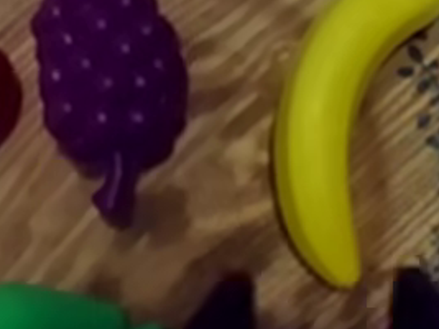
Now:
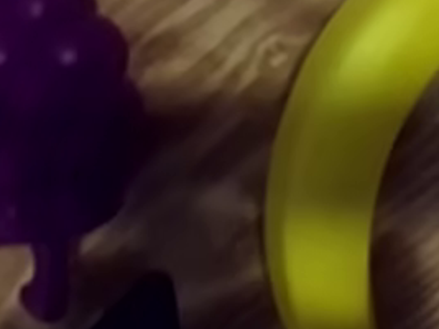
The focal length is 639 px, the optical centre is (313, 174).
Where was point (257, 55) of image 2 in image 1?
[269, 53]
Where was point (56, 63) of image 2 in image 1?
[138, 33]
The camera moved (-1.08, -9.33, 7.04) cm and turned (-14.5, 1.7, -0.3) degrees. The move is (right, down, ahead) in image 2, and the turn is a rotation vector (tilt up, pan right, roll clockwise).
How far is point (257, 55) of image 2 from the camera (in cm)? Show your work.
In image 1: (269, 53)
Lens distortion: small
Without the rotation = (269, 53) rotated by (14.5, -1.7, 0.3) degrees = (246, -128)
Parallax in y = -128 - 55 = -183 px
Pixels from centre = -128 - 174 = -302 px
Depth = (focal length * move down - pixels from centre * move ahead) / parallax = (639 * (-9.33) - (-302) * 7.04) / (-183) = (-5961.87 - (-2126.08)) / (-183) = -3835.79 / (-183) = 21.0 cm
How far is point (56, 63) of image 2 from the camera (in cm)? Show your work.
In image 1: (138, 33)
Lens distortion: too large to triangulate
Depth: about 16.6 cm
